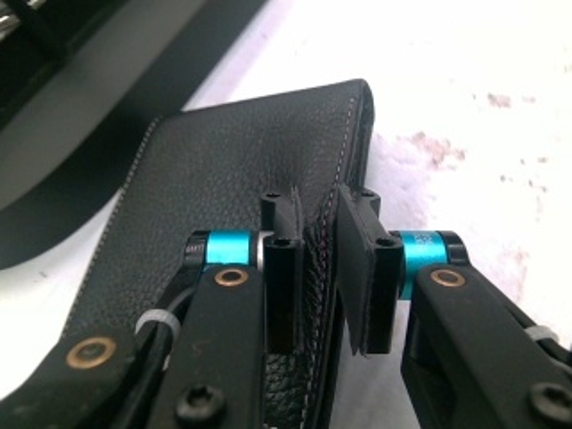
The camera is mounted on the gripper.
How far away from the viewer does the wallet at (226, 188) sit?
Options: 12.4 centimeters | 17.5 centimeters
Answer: 12.4 centimeters
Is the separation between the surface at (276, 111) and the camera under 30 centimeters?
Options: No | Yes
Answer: Yes
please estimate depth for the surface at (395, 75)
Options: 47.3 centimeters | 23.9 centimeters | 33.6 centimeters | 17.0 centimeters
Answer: 17.0 centimeters
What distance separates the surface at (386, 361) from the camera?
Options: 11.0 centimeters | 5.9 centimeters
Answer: 11.0 centimeters
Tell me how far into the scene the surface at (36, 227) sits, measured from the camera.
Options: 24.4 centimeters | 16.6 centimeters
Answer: 16.6 centimeters
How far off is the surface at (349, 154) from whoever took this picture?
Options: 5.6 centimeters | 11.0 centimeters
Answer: 11.0 centimeters
